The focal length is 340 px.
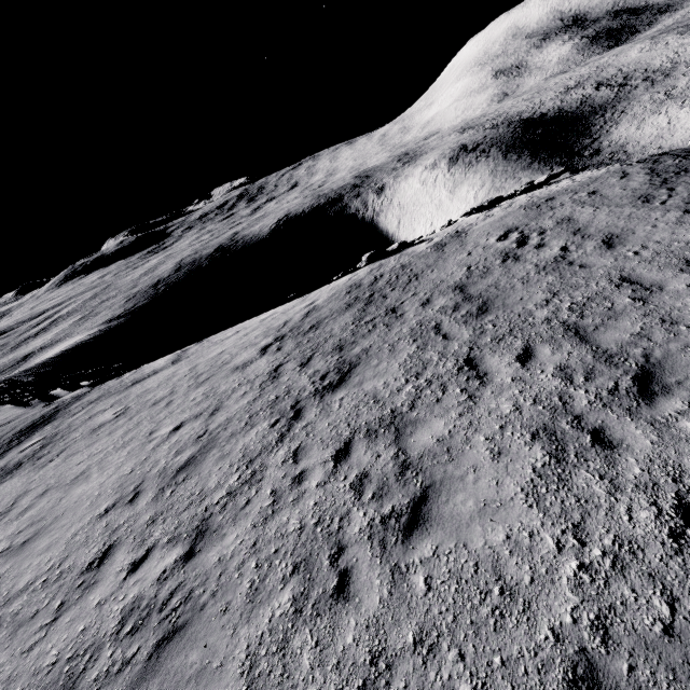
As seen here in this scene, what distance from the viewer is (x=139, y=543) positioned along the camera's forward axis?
6.61 m

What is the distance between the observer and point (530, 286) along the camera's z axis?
9102 mm

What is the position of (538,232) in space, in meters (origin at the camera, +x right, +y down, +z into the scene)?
(6.69, -3.90, 11.93)

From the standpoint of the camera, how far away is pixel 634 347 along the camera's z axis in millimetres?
6078

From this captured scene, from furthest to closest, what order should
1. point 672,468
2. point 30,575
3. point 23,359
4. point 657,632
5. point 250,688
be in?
point 23,359, point 30,575, point 672,468, point 250,688, point 657,632

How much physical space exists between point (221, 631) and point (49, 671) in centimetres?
292

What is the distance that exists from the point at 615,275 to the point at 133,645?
11.5m

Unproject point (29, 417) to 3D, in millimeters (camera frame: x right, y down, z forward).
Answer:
(-14739, 3401, 16125)

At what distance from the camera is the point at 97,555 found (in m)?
6.76

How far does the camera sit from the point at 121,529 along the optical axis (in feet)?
23.4

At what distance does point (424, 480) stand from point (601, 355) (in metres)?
3.97

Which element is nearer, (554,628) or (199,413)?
(554,628)

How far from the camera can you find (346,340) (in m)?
10.5

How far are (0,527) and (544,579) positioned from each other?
12.5 metres

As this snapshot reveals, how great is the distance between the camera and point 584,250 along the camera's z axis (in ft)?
31.6

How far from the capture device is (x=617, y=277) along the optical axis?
26.2 feet

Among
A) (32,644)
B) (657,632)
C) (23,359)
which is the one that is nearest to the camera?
(657,632)

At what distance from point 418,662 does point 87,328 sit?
95374 millimetres

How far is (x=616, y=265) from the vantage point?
8.42 metres

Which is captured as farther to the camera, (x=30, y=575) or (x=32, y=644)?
(x=30, y=575)

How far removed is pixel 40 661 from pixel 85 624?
2.21ft

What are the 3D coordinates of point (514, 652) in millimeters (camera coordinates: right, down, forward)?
(1685, 3055, 3424)

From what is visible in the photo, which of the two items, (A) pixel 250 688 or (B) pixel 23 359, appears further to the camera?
(B) pixel 23 359
